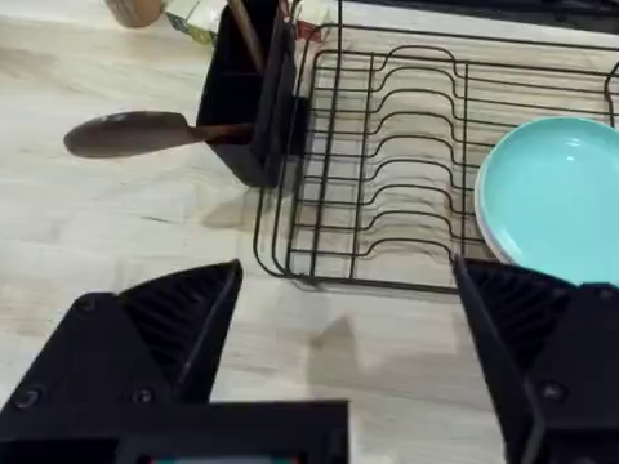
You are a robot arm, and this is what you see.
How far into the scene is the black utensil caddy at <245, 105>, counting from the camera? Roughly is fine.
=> 472 mm
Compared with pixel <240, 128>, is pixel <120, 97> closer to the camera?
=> No
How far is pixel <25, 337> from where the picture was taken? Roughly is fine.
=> 485 mm
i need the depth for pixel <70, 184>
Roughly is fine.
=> 533 mm
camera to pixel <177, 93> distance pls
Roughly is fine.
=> 561 mm
